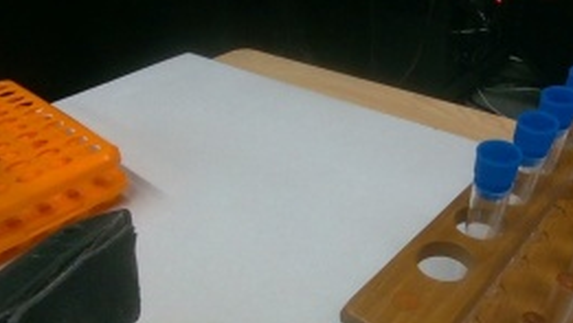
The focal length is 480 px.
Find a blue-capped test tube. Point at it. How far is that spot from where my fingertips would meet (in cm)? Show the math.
Where the fingertips would meet: at (357, 229), depth ≈ 11.2 cm
Blue-capped test tube: at (497, 152), depth ≈ 18.0 cm
Forward = object depth - fingertip depth = 18.0 - 11.2 = 6.8 cm
Right of the fingertips ≈ 5.8 cm
Down from the fingertips ≈ -2.5 cm
Total distance = √(forward² + right² + down²) = √(6.8² + 5.8² + (-2.5)²) = 9.3 cm
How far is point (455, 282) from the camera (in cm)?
18.0
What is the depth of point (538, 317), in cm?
17.7
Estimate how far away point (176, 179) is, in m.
0.411
